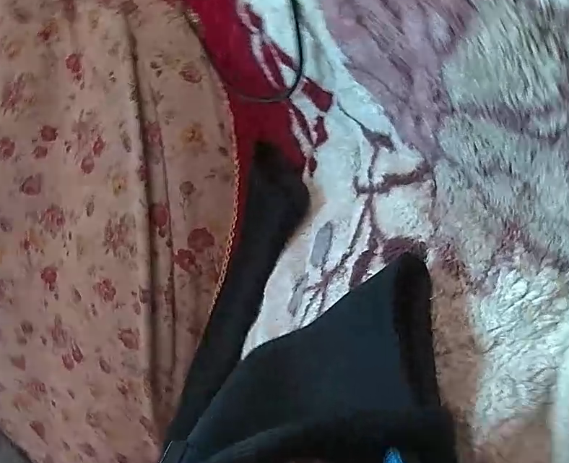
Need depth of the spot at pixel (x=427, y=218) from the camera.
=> about 168 mm
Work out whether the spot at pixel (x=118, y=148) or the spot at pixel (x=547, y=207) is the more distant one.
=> the spot at pixel (x=118, y=148)
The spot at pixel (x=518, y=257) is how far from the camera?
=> about 121 mm
